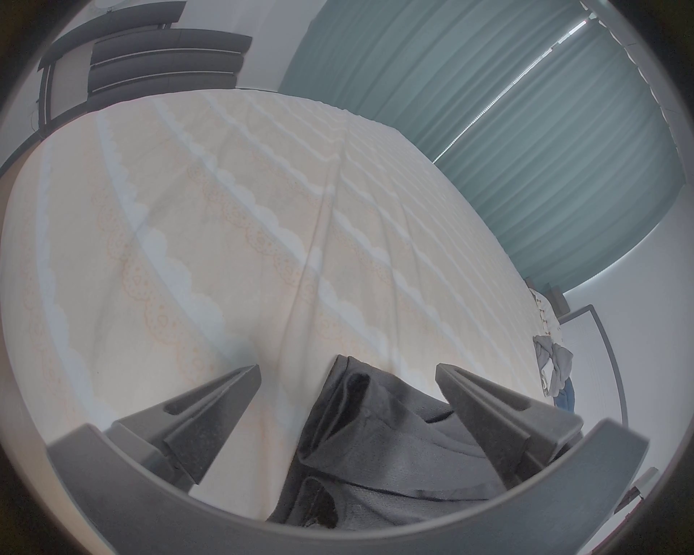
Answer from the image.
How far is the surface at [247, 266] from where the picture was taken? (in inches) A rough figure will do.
It's 4 inches away.
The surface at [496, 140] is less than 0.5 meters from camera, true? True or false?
false
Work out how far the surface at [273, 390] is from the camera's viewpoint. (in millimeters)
It's about 85 millimeters away.
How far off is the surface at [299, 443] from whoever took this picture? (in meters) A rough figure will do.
It's roughly 0.07 meters from the lens.
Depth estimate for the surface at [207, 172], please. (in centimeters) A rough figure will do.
The camera is 12 centimeters from the surface at [207, 172].
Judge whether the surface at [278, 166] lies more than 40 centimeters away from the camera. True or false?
false
